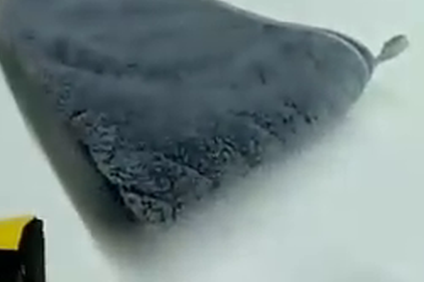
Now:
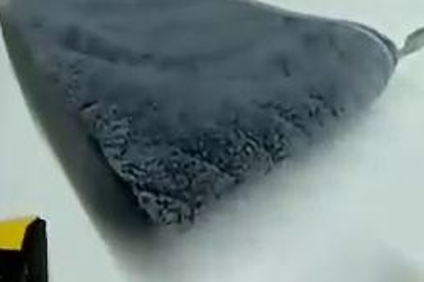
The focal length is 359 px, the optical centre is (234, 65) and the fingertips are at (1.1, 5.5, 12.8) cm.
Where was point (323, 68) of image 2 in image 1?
[299, 76]
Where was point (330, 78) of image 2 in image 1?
[304, 86]
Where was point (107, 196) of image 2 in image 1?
[96, 197]
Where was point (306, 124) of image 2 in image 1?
[280, 131]
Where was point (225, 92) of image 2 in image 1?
[205, 100]
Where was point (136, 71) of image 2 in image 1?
[122, 82]
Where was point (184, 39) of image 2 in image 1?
[168, 48]
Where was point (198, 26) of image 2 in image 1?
[181, 35]
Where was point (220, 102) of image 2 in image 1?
[200, 110]
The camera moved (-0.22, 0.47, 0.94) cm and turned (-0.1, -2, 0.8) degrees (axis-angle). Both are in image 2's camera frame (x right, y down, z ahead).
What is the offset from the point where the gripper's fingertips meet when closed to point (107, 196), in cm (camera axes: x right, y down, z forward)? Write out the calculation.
Same point in image 1: (96, 197)
Lens distortion: too large to triangulate
Estimated depth ≈ 14.2 cm
Right of the camera ≈ -5.6 cm
Down from the camera ≈ 5.7 cm
From the fingertips = (right, down, depth) - fingertips = (-5.6, 5.7, 14.2) - (1.1, 5.5, 12.8) = (-6.7, 0.2, 1.4) cm
Would closing now pinch that exact spot? no
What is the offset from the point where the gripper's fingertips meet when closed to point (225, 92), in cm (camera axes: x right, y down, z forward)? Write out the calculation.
Same point in image 1: (205, 100)
Lens distortion: small
Corrected for the turn = (205, 100) rotated by (0.1, 2, -0.8) degrees = (218, 100)
Shift in y = 100 - 92 = 8 px, too small to triangulate
Estimated depth ≈ 14.6 cm
Right of the camera = (x - centre x) × depth / focal length = (225 - 234) × 14.6 / 359 = -0.4 cm
Down from the camera = (y - centre y) × depth / focal length = (92 - 65) × 14.6 / 359 = 1.1 cm
From the fingertips = (right, down, depth) - fingertips = (-0.4, 1.1, 14.6) - (1.1, 5.5, 12.8) = (-1.5, -4.4, 1.8) cm
Would closing now pinch that exact spot? no
